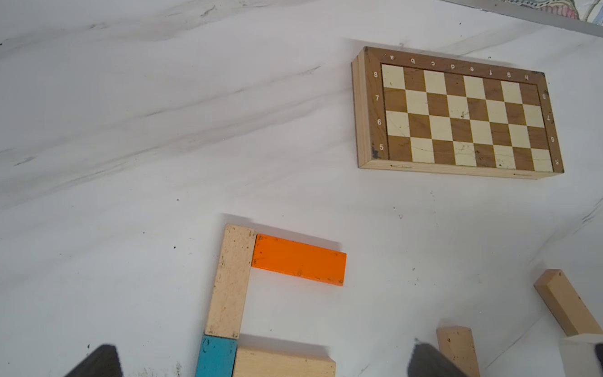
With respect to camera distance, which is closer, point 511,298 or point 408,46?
point 511,298

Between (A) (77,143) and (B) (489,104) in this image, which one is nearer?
(A) (77,143)

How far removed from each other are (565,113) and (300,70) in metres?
0.37

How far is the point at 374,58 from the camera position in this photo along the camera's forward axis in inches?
13.43

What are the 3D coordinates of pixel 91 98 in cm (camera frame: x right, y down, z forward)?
(-20.1, -8.0, 26.8)

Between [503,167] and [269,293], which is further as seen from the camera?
[503,167]

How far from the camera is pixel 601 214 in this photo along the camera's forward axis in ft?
1.41

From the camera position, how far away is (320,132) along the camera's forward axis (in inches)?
13.22

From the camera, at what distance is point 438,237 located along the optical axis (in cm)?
35.0

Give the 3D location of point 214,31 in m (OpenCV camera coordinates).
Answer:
(-0.096, -0.160, 0.324)

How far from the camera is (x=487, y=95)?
377mm

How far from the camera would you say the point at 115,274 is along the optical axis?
24.5cm

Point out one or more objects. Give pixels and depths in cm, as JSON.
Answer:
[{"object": "pale bar", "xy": [282, 373], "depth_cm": 25.8}]

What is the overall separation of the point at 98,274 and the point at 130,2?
0.848 ft

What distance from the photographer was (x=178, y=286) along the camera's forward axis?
0.26 m

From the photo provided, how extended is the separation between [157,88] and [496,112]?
1.223 ft

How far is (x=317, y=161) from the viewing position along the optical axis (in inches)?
12.87

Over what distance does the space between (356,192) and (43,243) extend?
0.29 meters
